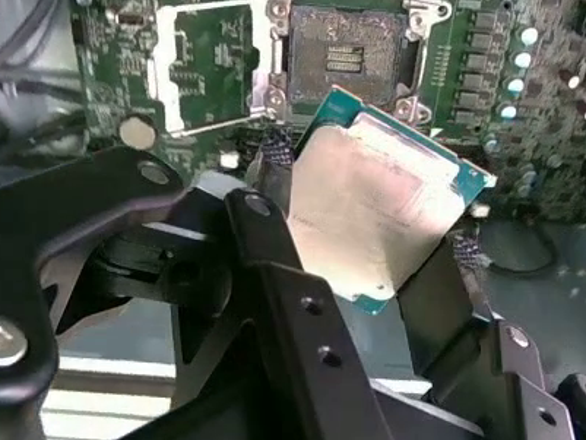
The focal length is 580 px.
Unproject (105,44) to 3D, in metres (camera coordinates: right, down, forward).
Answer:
(-0.099, -0.092, 0.315)

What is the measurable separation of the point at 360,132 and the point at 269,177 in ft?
0.08

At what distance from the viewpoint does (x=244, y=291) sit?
0.09 meters

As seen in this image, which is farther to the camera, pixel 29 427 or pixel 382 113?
pixel 382 113

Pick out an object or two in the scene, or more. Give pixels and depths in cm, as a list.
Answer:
- cpu cover [208, 67]: 31.9 cm

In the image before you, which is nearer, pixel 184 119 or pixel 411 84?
pixel 411 84

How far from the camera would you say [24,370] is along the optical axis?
0.06 metres

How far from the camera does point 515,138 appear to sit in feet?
1.08

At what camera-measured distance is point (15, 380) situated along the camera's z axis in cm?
5.9

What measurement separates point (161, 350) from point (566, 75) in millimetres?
246

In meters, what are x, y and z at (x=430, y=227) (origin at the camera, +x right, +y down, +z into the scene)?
(0.035, 0.002, 0.146)

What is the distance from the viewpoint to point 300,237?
150 millimetres

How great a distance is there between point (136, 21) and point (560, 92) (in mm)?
227

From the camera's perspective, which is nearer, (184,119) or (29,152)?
(184,119)

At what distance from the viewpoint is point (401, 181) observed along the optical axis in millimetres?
139

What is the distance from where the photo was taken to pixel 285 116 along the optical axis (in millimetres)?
327

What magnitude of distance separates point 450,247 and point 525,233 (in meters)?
0.23

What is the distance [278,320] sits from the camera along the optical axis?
3.12 inches
